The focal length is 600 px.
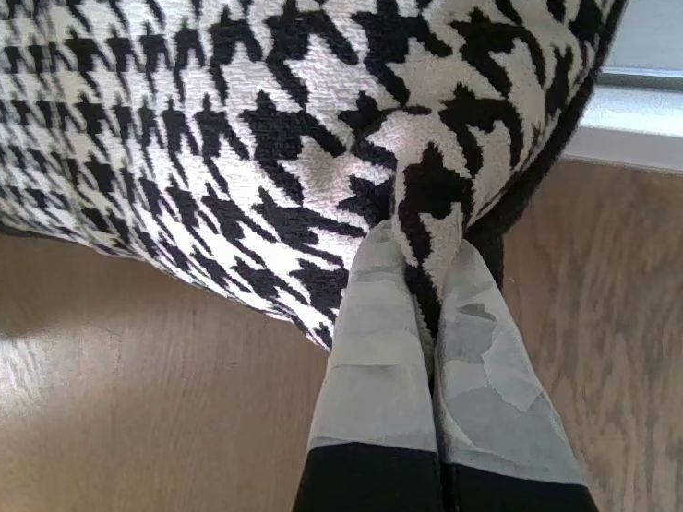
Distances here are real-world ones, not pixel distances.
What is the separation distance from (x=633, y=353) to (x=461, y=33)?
0.853 feet

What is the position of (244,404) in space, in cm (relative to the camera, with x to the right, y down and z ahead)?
(-7.8, 12.0, 48.1)

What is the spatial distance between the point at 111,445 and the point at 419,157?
579mm

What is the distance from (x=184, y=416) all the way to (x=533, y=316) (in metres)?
0.328

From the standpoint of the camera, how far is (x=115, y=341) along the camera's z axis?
57.3 centimetres

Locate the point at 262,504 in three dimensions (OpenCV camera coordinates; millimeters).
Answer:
(-64, 203, 483)

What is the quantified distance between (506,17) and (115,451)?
0.591 meters

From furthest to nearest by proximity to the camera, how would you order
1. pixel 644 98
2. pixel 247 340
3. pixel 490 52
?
pixel 247 340 → pixel 644 98 → pixel 490 52

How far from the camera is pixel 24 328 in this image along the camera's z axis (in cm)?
67.1

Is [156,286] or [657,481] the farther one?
[156,286]

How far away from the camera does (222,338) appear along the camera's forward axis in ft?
1.599

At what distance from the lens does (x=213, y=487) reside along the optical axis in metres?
0.515

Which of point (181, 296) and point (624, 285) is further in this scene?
point (181, 296)

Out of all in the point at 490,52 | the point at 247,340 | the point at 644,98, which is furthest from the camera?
the point at 247,340

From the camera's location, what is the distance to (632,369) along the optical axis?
32.0 cm

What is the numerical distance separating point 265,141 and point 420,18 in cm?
4.6

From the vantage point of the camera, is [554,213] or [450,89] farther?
[554,213]

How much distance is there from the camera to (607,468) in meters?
0.333

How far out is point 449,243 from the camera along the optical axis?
111mm

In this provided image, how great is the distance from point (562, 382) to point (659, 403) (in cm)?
5.2

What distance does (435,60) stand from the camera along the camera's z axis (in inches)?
4.78

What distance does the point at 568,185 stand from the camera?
33.1cm

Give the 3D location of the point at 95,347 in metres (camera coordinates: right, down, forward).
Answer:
(-0.242, 0.091, 0.595)
